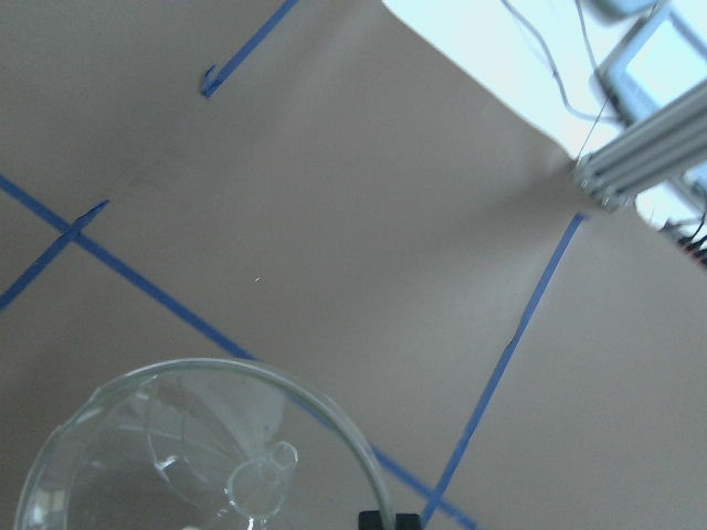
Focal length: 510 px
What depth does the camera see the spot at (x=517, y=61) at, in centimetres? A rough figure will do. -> 77 centimetres.
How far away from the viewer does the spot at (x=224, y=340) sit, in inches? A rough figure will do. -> Looks like 18 inches.
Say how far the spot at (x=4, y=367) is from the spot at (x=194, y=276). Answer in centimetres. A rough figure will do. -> It comes to 16 centimetres.
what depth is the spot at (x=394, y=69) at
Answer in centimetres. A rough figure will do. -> The spot at (x=394, y=69) sits about 57 centimetres away.
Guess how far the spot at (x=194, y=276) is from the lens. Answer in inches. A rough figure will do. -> That's 18 inches.
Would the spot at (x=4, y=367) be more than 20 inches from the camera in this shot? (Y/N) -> N.
